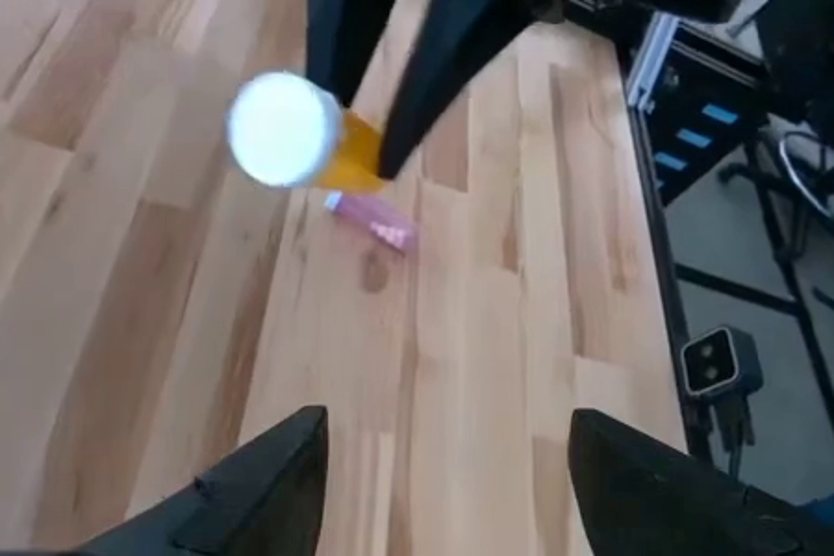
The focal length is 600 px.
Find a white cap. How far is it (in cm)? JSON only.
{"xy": [284, 113], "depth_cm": 14.4}
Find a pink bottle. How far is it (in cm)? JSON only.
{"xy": [362, 208], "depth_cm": 42.0}
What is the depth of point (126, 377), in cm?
31.2
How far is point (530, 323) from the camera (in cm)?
43.5
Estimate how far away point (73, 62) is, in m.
0.39
